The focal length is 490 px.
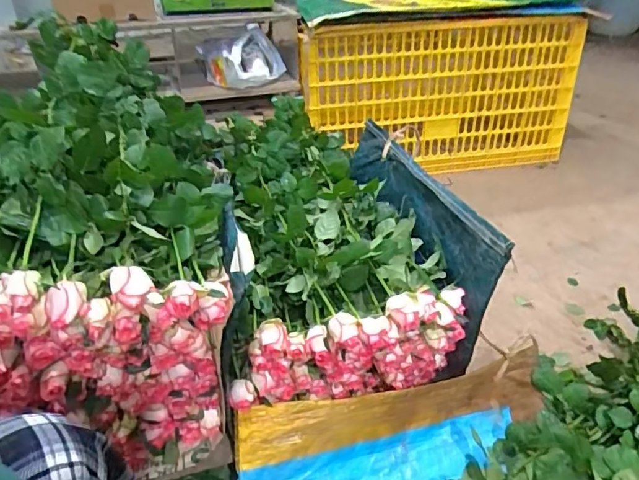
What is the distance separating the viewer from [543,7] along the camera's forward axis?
1744 mm

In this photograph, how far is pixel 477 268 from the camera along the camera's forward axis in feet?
2.505

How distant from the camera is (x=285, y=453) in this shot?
758mm

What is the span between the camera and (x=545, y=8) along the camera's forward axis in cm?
175.0

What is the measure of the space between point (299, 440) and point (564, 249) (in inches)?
43.07

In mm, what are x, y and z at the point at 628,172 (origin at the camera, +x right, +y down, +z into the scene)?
(1250, -272, 1965)

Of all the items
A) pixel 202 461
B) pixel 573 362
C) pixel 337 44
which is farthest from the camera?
pixel 337 44

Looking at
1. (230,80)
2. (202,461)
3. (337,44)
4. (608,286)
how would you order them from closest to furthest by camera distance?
(202,461), (608,286), (230,80), (337,44)

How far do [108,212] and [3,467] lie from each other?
0.361m

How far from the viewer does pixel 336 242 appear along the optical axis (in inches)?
33.44

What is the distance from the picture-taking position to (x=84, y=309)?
544mm

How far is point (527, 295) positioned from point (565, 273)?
7.03 inches

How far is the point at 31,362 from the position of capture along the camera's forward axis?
570 mm

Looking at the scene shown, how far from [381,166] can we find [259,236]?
0.331 metres

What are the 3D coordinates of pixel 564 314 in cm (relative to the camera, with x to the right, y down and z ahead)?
(60.0, 18.3, 119.1)

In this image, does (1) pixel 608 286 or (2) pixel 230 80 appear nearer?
(1) pixel 608 286

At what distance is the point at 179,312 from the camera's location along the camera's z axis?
1.886ft

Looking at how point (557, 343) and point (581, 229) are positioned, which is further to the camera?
point (581, 229)

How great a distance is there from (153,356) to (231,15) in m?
1.287

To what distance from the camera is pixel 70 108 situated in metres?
0.767

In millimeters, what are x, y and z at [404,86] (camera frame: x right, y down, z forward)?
(324, -583, 1850)

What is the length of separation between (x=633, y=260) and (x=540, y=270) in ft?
0.927
